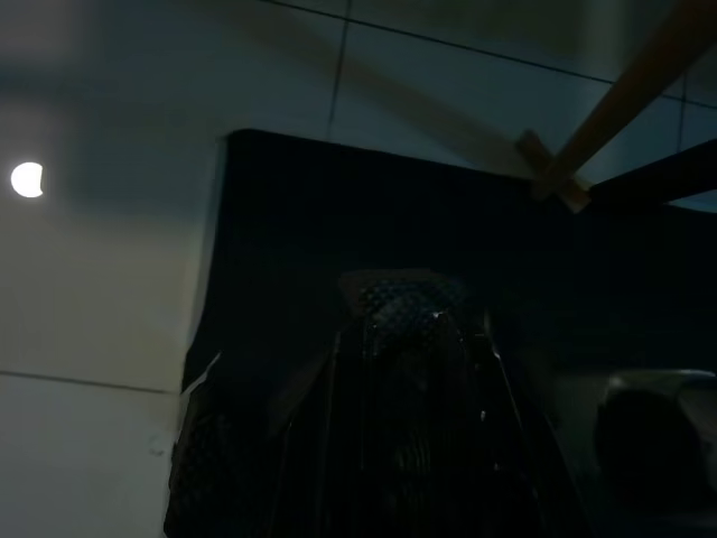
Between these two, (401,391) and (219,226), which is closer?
(401,391)

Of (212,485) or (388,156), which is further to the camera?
(388,156)

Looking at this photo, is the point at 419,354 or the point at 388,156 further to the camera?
the point at 388,156

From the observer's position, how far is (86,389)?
0.619 m

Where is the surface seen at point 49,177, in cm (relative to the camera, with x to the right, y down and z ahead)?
(-44.3, -12.9, 63.1)

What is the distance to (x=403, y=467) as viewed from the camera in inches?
2.85

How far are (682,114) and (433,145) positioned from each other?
1.560 ft

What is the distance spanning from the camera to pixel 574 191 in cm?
73.8

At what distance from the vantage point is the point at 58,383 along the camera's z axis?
61.4 centimetres

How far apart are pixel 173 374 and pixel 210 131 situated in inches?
14.02

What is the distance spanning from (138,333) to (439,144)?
0.531 metres

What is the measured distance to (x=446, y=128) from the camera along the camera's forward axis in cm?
72.4

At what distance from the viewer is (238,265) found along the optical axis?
26.04 inches

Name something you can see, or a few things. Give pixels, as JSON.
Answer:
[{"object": "black mat", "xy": [449, 247]}]

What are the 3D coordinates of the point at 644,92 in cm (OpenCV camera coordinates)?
(28.5, -18.0, 46.1)

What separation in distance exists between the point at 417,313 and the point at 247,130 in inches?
25.25

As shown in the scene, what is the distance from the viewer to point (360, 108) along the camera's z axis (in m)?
0.703

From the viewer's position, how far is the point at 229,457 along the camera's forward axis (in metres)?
0.087
